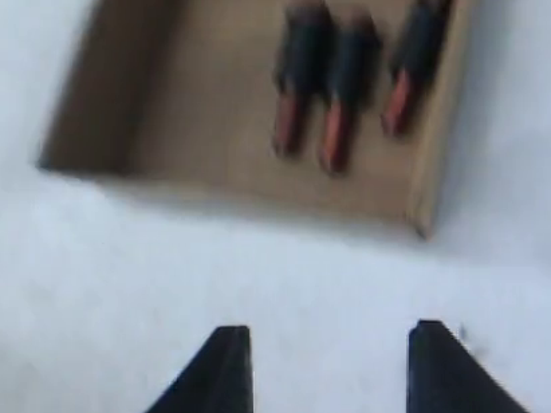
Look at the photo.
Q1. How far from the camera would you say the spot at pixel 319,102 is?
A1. Relative to the camera, the spot at pixel 319,102 sits at a depth of 12.5 inches.

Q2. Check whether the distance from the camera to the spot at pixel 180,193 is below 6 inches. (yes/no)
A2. No.

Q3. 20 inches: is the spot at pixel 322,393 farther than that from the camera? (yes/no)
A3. No.

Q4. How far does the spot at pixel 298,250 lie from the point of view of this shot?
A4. From where the picture was taken, the spot at pixel 298,250 is about 11.7 inches away.

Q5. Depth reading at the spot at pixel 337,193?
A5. The z-distance from the camera to the spot at pixel 337,193 is 11.8 inches.

